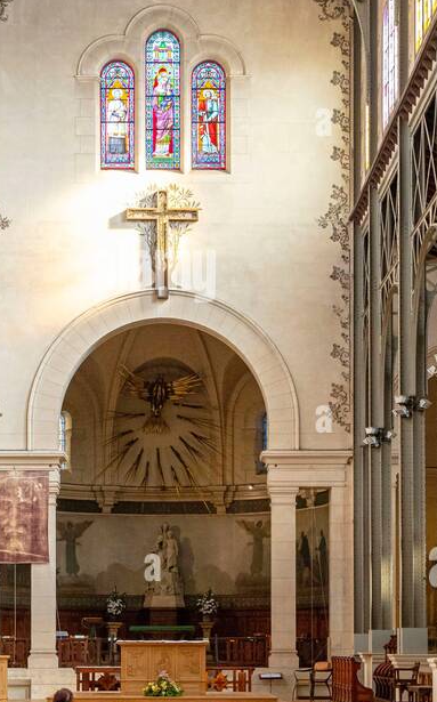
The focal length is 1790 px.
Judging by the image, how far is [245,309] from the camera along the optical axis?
137 feet

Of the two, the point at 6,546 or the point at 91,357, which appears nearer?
the point at 6,546

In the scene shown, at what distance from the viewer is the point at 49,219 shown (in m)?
41.8

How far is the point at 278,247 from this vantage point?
42.0m

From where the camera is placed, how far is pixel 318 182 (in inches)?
1653

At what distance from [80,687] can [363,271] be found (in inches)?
440

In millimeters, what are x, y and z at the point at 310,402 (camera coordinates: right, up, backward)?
(2141, -1190, -41750)

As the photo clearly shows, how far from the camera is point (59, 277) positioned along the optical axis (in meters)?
41.7

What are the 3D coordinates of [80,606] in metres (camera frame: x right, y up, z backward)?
(-3.78, -6.99, -49.03)

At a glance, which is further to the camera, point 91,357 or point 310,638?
point 91,357

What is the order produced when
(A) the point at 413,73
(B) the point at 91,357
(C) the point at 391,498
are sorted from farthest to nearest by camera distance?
(B) the point at 91,357 > (C) the point at 391,498 > (A) the point at 413,73

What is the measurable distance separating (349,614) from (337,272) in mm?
7885

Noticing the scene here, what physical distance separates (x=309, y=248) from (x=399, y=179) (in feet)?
29.8

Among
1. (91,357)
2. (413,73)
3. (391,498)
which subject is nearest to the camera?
(413,73)

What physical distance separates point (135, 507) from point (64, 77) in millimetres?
13438

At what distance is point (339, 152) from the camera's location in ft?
138

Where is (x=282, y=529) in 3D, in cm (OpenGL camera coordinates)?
(147, -410, -4152)

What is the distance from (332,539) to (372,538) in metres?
2.92

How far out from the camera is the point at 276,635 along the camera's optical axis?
40.9m

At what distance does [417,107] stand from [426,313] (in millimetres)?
3644

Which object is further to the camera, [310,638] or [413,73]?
[310,638]

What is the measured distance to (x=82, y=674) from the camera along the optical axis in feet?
126

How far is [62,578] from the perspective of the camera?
4932 centimetres
